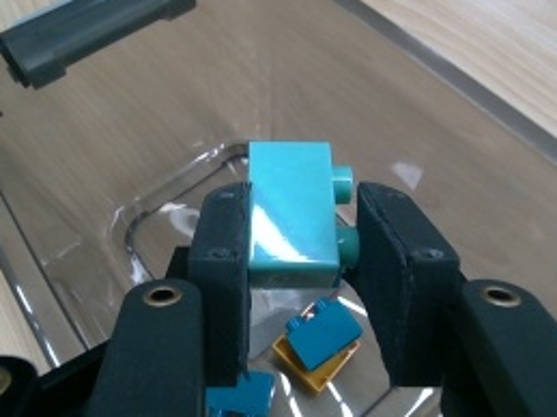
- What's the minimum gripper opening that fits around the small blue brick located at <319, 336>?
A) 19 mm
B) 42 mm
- A
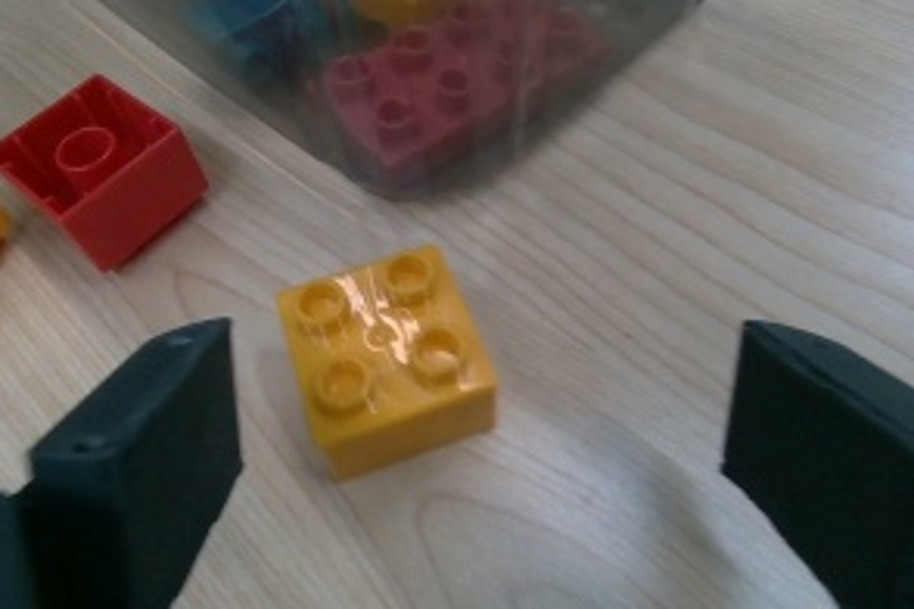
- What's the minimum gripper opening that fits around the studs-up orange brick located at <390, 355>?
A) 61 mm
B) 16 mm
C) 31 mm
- C
